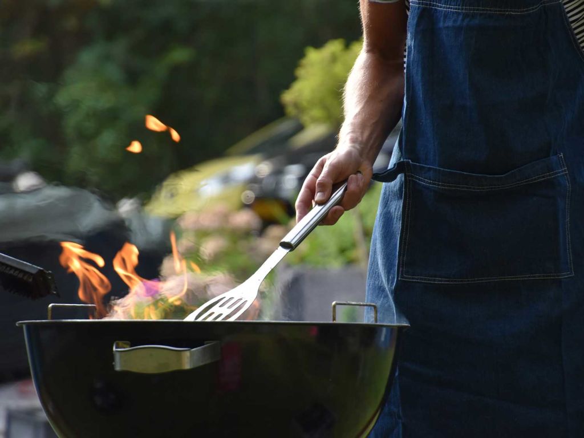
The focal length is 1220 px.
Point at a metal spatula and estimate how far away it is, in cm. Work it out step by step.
Position in the image: (252, 284)
Opposite edges: (185, 320), (345, 188)
Size in the image = √((345 − 185)² + (320 − 188)²) = 207 px
True size ≈ 31.1 cm
Distance from the camera = focal length × true size / size in the image = 1220 × 31.1 / 207 = 183.3 cm
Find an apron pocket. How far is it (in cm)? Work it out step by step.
Position in the image: (485, 224)
Opposite edges: (401, 231), (568, 218)
Size in the image = √((568 − 401)² + (231 − 218)²) = 168 px
True size ≈ 26.7 cm
Distance from the camera = focal length × true size / size in the image = 1220 × 26.7 / 168 = 193.9 cm
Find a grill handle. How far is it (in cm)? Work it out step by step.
Position in the image: (162, 357)
Opposite edges: (113, 359), (219, 356)
Size in the image = √((219 − 113)² + (359 − 356)²) = 106 px
True size ≈ 14.0 cm
Distance from the camera = focal length × true size / size in the image = 1220 × 14.0 / 106 = 161.1 cm
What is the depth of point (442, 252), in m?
1.974
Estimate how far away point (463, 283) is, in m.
1.956
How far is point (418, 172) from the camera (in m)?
1.993
